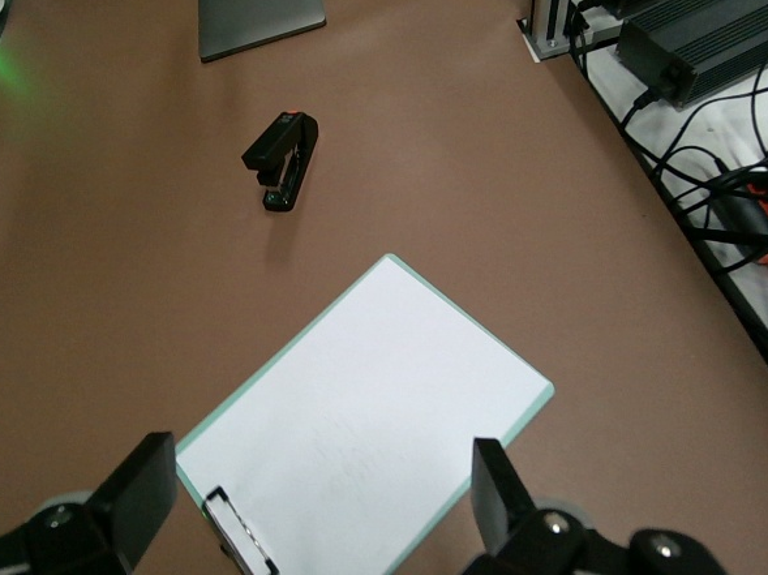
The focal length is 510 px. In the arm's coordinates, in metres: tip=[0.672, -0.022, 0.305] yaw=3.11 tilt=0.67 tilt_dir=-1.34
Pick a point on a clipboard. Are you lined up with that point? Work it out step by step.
Clipboard: at (322, 471)
Going straight down, the gripper lands at: (420, 514)
Offset right in the image ≈ -0.086 m
Offset up in the image ≈ 0.037 m
Image right, in the arm's axes = (cos(yaw), sin(yaw)) = (cos(3.11), sin(3.11)) = (-1.000, 0.032)
Image up, in the arm's axes = (-sin(yaw), cos(yaw)) = (-0.032, -1.000)
Move = offset right · image right + offset up · image up = -0.086 · (-1.000, 0.032) + 0.037 · (-0.032, -1.000) = (0.085, -0.040) m
Target = tip + move = (0.672, -0.022) + (0.085, -0.040) = (0.757, -0.062) m
Distance to move = √(0.085² + (-0.040)²) = 0.094 m
Lined up (within 0.02 m)? 0.094 ≥ 0.02, so no
